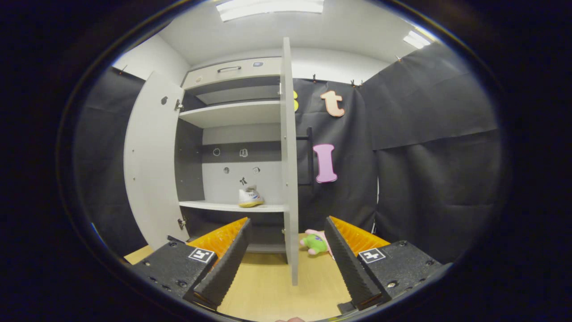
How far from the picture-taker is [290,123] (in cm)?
24.6

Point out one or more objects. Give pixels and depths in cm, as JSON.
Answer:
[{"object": "shoe", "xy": [250, 197], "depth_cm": 51.6}]

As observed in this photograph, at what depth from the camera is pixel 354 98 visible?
3.461 feet

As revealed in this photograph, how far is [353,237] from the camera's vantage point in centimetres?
9.6

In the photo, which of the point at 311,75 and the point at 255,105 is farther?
the point at 311,75

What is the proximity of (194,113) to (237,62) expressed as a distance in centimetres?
34.8

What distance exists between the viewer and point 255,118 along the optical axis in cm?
69.0

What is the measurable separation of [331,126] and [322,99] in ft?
0.92

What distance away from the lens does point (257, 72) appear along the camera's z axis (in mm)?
493

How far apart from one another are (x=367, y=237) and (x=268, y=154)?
0.72 m

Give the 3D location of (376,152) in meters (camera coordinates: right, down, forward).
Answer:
(0.718, -0.104, 0.995)

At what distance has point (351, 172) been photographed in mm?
1023

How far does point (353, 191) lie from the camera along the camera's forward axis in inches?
39.88

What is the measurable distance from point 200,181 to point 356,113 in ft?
4.25

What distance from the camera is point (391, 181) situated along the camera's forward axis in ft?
2.74

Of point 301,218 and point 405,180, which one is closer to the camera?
point 405,180

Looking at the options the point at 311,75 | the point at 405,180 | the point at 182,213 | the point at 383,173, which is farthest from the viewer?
the point at 311,75

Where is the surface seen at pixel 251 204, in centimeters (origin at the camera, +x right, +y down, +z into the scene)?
(-13.5, 17.3, 51.1)
